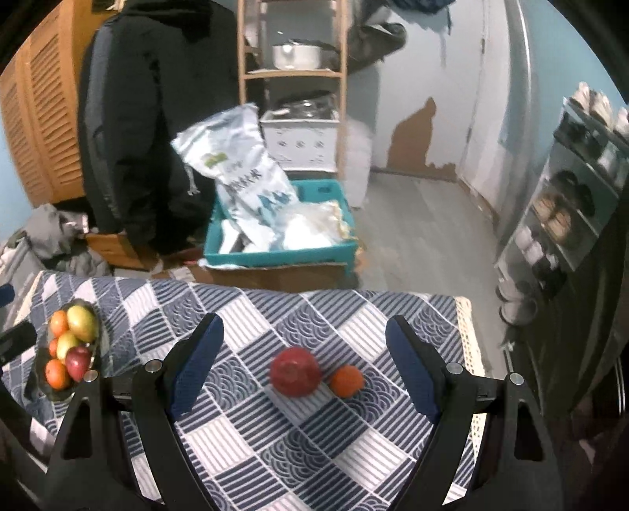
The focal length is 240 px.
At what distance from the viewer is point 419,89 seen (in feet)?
3.591

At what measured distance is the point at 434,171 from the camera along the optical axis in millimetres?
1484

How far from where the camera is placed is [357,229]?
1116 millimetres

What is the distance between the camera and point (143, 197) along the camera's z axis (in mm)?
539

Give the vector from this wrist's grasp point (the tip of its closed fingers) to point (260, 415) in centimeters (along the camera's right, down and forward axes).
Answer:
(-6.3, 19.2, 15.7)

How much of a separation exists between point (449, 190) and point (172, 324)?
1.700m

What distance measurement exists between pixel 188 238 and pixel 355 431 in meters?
0.885

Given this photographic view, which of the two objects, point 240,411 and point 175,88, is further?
point 175,88

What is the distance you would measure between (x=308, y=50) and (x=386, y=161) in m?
1.118

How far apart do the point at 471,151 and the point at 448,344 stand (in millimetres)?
1575

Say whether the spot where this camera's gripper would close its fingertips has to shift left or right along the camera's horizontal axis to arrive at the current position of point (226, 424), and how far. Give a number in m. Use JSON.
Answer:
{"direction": "left", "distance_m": 0.111}

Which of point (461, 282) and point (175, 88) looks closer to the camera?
point (175, 88)

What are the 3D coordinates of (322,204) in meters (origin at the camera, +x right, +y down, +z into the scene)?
(0.037, -0.101, 0.491)

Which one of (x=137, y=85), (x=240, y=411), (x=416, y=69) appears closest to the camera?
(x=240, y=411)

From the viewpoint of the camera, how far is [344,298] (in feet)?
1.296

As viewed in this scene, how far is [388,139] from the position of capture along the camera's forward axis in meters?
1.374

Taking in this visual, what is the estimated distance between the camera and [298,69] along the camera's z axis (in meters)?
0.550

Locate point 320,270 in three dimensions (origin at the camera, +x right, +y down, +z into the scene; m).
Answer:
(0.037, 0.037, 0.571)

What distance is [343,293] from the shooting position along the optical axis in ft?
1.325

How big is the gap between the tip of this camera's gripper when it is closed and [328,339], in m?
0.258

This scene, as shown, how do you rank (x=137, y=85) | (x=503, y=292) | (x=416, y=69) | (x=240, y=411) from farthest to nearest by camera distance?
(x=416, y=69) → (x=503, y=292) → (x=137, y=85) → (x=240, y=411)

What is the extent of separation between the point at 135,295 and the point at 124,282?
0.061 meters

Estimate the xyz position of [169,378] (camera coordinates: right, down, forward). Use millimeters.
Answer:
(-45, 42, 65)

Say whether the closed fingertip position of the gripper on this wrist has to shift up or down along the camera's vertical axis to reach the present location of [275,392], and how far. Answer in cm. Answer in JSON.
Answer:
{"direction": "down", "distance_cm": 16.5}

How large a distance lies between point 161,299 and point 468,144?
187.3 cm

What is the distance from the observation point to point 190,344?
3.28 inches

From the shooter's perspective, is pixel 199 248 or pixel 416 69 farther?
pixel 416 69
